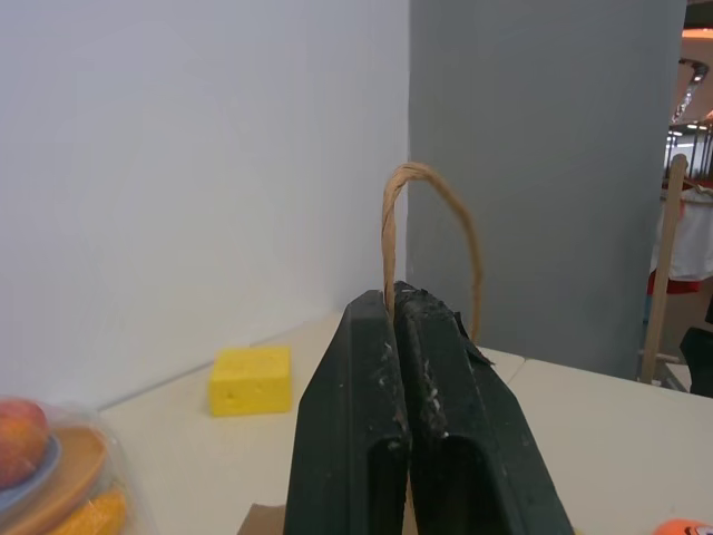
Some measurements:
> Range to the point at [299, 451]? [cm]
About 6 centimetres
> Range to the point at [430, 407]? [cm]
About 6 centimetres
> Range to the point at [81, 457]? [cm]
About 40 centimetres
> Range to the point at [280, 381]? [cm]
About 52 centimetres
